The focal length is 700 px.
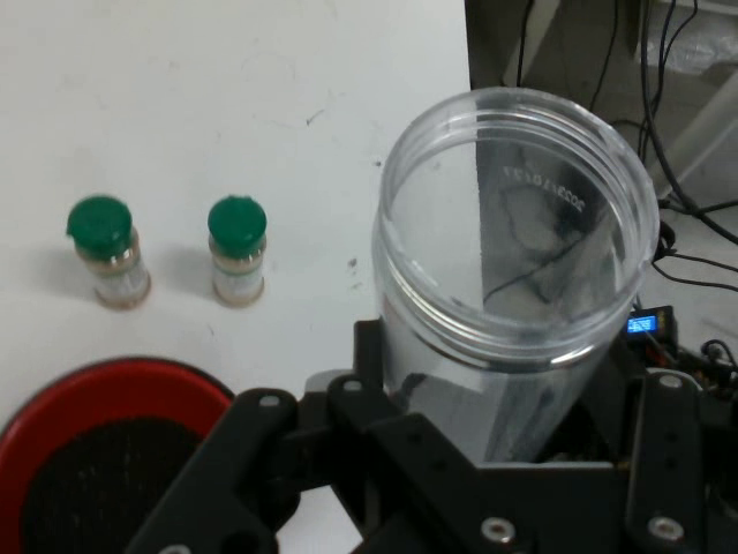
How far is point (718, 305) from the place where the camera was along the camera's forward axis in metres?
1.27

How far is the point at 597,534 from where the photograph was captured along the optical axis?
103 mm

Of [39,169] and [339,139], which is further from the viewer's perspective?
[339,139]

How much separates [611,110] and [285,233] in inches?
40.22

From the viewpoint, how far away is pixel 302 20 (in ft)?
2.13

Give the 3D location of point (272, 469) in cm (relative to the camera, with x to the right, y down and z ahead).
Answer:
(-1.9, 3.7, 13.5)

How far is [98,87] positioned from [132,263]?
209mm

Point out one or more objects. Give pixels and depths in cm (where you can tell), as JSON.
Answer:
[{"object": "jar", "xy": [519, 266]}, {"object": "red bowl", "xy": [105, 456], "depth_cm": 42.8}]

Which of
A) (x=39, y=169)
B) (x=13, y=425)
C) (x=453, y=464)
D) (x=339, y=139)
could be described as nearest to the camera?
(x=453, y=464)

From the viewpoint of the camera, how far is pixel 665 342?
32.18 inches

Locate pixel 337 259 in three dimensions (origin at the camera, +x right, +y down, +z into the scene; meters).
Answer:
(-0.026, -0.013, 0.549)

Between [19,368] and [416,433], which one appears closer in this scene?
[416,433]

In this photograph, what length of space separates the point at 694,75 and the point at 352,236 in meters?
1.19

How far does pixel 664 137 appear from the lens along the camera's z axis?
136.4cm

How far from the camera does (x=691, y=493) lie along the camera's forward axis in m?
0.10

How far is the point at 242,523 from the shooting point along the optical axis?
4.05 inches

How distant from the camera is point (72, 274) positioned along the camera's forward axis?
508mm

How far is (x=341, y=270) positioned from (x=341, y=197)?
0.07 meters
